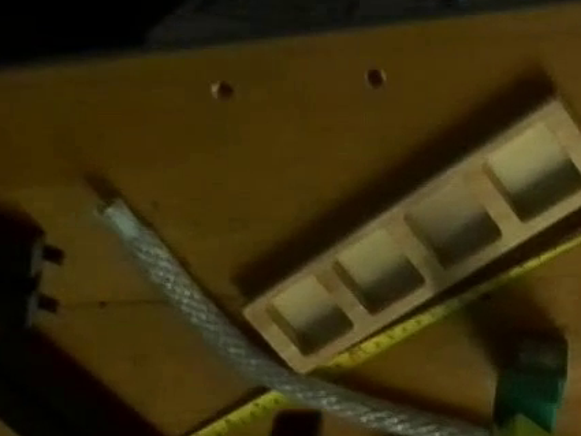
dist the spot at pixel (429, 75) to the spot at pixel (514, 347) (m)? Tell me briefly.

approx 0.165 m

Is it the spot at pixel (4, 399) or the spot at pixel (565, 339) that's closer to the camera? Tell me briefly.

Should be the spot at pixel (565, 339).

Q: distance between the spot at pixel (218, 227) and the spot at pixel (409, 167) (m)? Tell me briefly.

About 0.117 m.

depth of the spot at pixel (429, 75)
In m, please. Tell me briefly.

Roughly 0.496 m.

